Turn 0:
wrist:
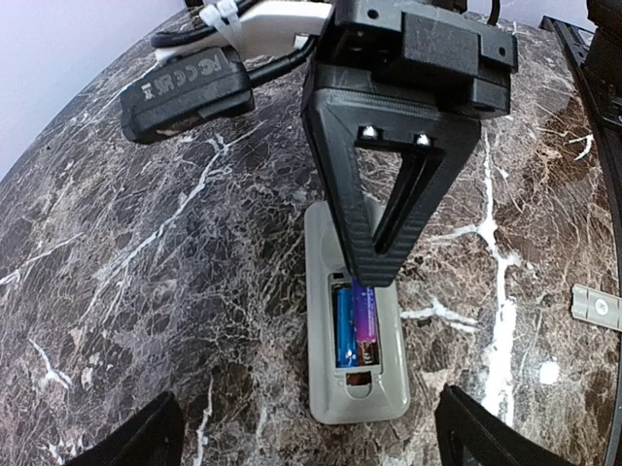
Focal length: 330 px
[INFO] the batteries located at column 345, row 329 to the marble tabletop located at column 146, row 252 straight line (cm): 16.0
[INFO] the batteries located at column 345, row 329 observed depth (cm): 16.1
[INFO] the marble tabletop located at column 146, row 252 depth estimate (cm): 23.2
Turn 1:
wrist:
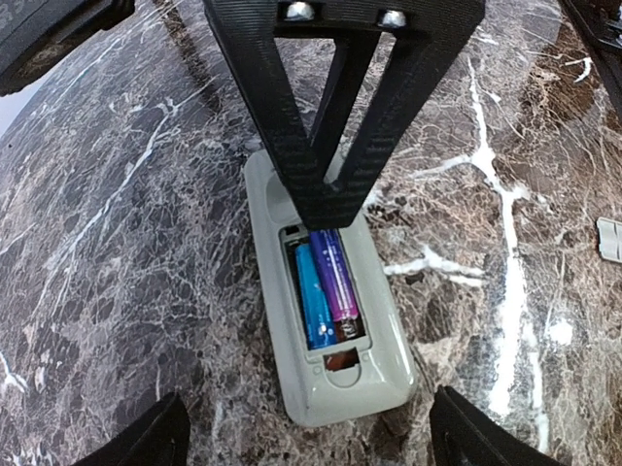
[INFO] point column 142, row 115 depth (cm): 24.3
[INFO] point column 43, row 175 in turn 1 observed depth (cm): 24.6
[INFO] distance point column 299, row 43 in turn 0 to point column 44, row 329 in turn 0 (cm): 27.6
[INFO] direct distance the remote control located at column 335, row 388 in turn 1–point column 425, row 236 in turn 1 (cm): 8.0
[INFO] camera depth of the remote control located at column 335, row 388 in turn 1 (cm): 10.5
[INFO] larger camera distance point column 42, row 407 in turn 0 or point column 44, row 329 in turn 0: point column 44, row 329 in turn 0
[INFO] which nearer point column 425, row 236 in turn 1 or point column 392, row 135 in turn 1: point column 392, row 135 in turn 1
